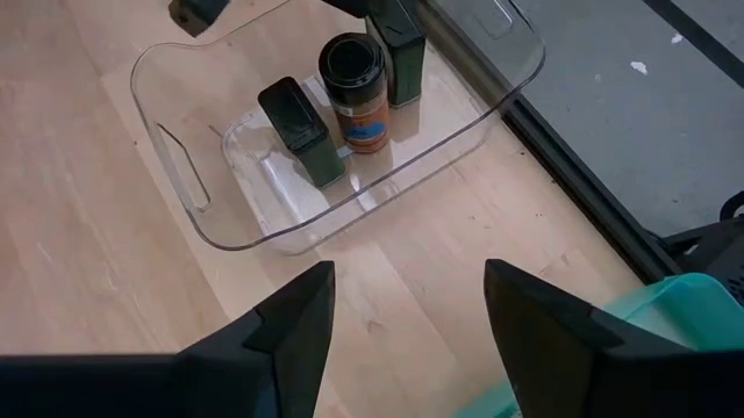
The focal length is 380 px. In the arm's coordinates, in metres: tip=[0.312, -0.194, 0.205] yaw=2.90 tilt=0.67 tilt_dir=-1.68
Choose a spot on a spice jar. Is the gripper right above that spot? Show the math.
Spice jar: at (352, 58)
Spot straight below the gripper: (414, 309)
Gap right in the picture: about -0.034 m
Gap up in the picture: about 0.154 m
Picture right, in the arm's axes = (cos(yaw), sin(yaw)) = (cos(2.90), sin(2.90)) = (-0.971, 0.239)
Picture up, in the arm's axes = (-sin(yaw), cos(yaw)) = (-0.239, -0.971)
Move = gap right * picture right + gap up * picture up = -0.034 * (-0.971, 0.239) + 0.154 * (-0.239, -0.971) = (-0.004, -0.158) m
Goal = tip + move = (0.312, -0.194) + (-0.004, -0.158) = (0.308, -0.352) m
Length of the move = sqrt((-0.004)^2 + (-0.158)^2) = 0.158 m
Lined up (within 0.02 m)? 0.158 >= 0.02, so no
